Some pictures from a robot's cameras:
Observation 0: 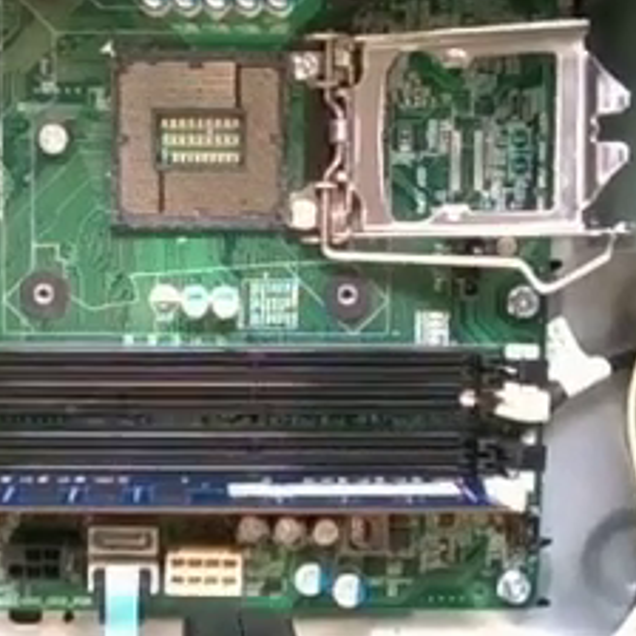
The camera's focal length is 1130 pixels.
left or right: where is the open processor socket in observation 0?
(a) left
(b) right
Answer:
a
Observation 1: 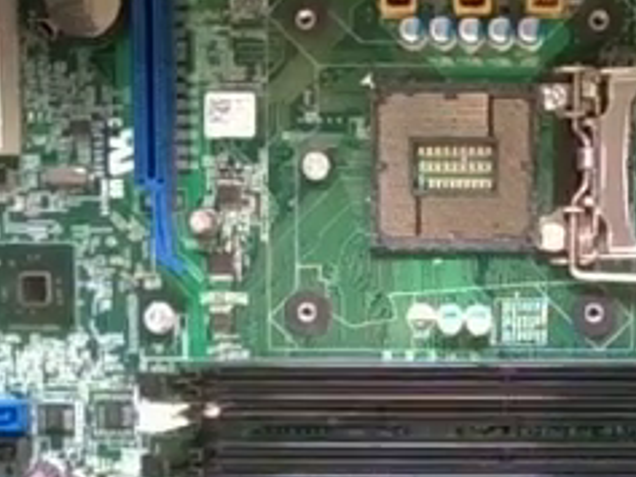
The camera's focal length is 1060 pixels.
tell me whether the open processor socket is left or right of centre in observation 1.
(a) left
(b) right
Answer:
b
